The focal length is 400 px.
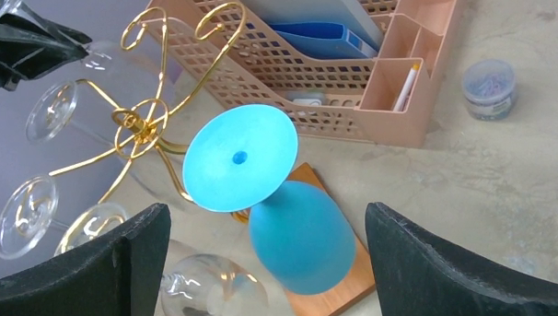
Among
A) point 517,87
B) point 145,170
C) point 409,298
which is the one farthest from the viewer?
point 145,170

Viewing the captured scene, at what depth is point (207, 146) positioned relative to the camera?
0.254 meters

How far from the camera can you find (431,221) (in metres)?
0.495

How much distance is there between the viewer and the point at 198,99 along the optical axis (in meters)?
0.858

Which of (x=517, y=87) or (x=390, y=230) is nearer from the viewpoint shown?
(x=390, y=230)

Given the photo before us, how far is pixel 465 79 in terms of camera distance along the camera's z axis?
20.18 inches

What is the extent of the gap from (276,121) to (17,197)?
0.229m

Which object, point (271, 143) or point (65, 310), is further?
point (271, 143)

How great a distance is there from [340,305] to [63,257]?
0.436 m

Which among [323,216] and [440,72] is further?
[440,72]

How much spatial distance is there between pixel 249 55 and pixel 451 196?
0.377 meters

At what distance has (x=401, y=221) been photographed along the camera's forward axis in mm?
118

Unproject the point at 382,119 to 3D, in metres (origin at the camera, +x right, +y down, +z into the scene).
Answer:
(0.132, -0.049, 0.514)

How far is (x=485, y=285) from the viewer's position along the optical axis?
7.3cm

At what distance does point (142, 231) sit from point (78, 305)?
38 mm

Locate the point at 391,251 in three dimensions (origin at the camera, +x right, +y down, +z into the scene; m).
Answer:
(0.033, 0.028, 0.118)

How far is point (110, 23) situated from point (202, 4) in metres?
0.355

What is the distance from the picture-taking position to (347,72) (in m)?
0.597

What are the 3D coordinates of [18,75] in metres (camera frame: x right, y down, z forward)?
(-0.260, -0.083, 0.394)

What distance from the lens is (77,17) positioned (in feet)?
2.553

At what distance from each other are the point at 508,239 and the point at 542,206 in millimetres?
52

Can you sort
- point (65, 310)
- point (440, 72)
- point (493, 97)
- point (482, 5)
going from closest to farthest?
1. point (65, 310)
2. point (493, 97)
3. point (440, 72)
4. point (482, 5)

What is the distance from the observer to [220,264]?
0.329 m
